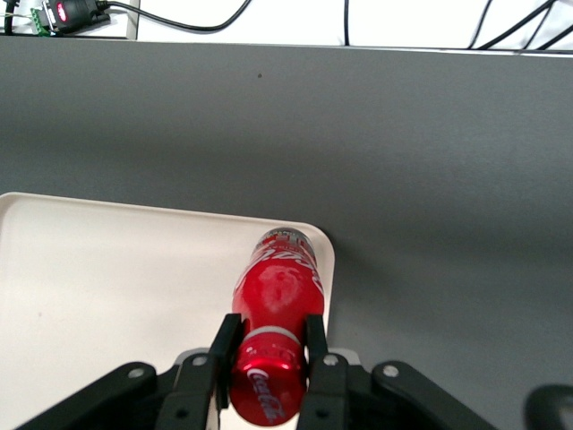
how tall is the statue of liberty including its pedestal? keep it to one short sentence it's about 93 meters tall from the ground to the torch.
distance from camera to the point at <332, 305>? The point at <332, 305> lies at roughly 34.0cm from the camera.
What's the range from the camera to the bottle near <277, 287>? By my estimate, the bottle near <277, 287> is 15.9cm from the camera.
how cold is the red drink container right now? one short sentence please i can't tell its temperature from a photo.
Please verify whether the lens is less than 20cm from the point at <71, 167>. No
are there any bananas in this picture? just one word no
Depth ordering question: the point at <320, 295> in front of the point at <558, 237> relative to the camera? Yes
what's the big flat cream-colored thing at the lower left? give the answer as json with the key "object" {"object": "tray"}
